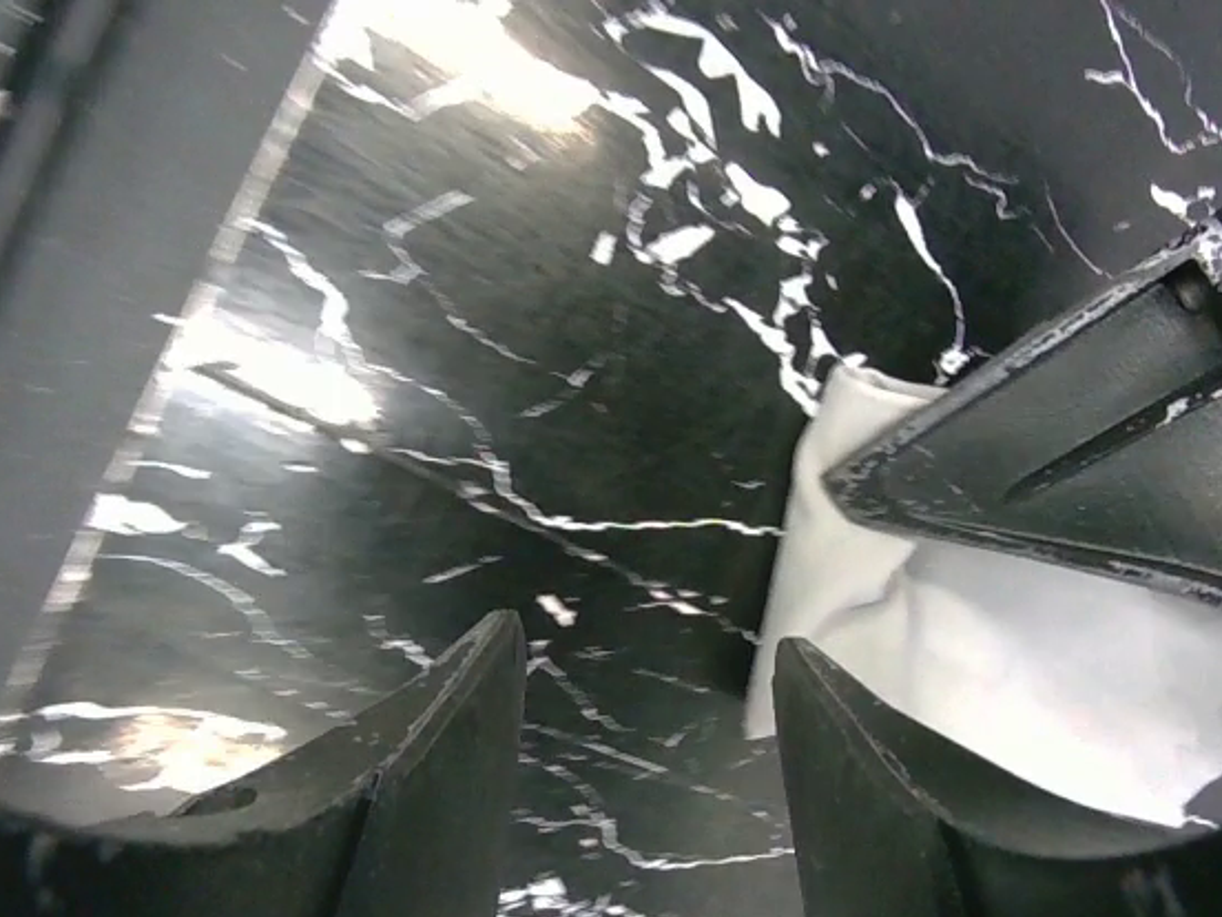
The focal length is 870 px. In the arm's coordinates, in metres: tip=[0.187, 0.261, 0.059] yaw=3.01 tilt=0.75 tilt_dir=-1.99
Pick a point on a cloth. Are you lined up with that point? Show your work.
Cloth: pixel (1112, 692)
Where the gripper would land if lowered vertically: (590, 596)
Gap right in the picture ≈ 0.134 m
Gap up in the picture ≈ -0.033 m
Picture right, in the arm's axes = (cos(yaw), sin(yaw)) = (cos(3.01), sin(3.01)) = (-0.991, 0.131)
Picture up, in the arm's axes = (-sin(yaw), cos(yaw)) = (-0.131, -0.991)
Move = gap right · picture right + gap up · picture up = 0.134 · (-0.991, 0.131) + (-0.033) · (-0.131, -0.991) = (-0.128, 0.050) m
Target = tip + move = (0.187, 0.261) + (-0.128, 0.050) = (0.059, 0.311) m
Distance to move = √((-0.128)² + 0.050²) = 0.137 m
Lined up (within 0.02 m)? 0.137 ≥ 0.02, so no
